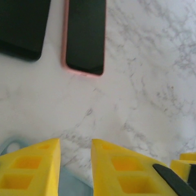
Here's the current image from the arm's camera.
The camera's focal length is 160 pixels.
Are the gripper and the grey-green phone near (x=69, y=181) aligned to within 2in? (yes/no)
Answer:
no
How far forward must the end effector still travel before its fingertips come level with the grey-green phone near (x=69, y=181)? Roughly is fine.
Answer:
6cm
